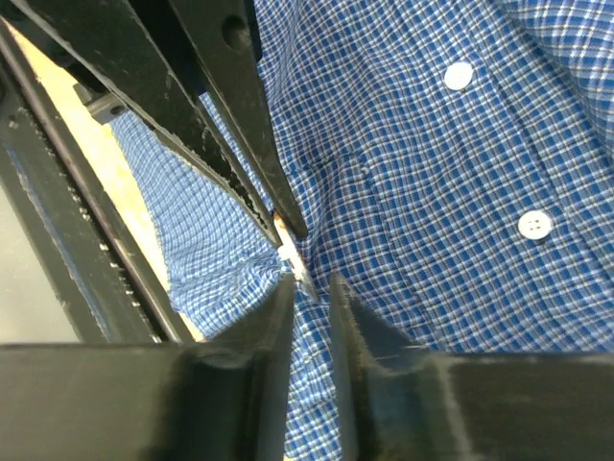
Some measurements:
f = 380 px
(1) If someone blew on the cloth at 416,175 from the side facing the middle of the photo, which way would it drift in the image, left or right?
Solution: right
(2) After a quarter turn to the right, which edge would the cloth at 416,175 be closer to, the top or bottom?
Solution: bottom
